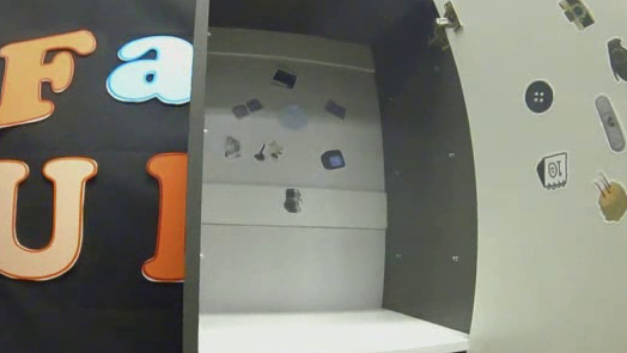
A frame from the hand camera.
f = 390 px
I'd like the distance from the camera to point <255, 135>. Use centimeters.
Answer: 70.8 cm
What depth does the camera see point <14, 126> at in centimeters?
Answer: 72.0 cm
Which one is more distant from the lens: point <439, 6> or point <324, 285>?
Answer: point <324, 285>
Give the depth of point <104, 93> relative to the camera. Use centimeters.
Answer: 81.8 cm
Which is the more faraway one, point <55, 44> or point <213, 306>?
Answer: point <55, 44>
